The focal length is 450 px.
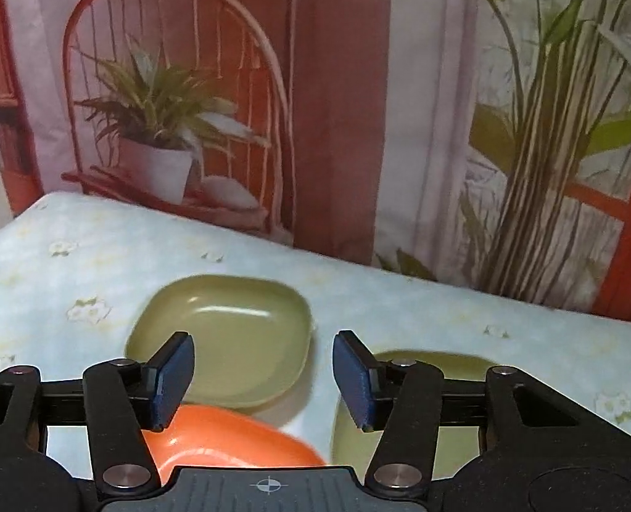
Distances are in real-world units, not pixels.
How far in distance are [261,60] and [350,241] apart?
0.816ft

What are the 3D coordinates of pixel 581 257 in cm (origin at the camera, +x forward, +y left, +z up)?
(45.5, -29.7, -0.4)

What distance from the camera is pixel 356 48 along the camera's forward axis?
0.447 metres

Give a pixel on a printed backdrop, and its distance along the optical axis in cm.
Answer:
(347,49), 45.1 cm

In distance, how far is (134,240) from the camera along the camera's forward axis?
1.759 feet

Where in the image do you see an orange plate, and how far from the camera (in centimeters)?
(224,440), 30.2 centimeters

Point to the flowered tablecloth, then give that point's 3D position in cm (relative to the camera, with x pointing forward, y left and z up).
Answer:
(39,296), at (43.8, 29.7, -4.7)

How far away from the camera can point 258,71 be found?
0.504 meters

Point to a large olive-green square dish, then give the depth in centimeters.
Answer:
(233,348), 39.4 centimeters

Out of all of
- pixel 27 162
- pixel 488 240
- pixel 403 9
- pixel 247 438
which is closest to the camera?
pixel 247 438

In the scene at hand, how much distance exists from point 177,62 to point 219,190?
186 mm

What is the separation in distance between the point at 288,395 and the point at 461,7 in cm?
38.3

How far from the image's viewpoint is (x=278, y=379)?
36.1 centimetres

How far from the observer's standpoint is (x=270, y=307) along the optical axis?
423 mm

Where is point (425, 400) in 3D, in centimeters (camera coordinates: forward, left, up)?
(8.2, -2.1, -2.7)

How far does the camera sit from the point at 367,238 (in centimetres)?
57.7

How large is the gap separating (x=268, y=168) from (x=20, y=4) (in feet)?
1.745

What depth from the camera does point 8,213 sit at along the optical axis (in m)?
0.977

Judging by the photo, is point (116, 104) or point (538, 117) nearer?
point (538, 117)

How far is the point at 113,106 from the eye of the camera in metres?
0.622

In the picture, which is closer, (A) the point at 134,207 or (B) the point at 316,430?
(B) the point at 316,430
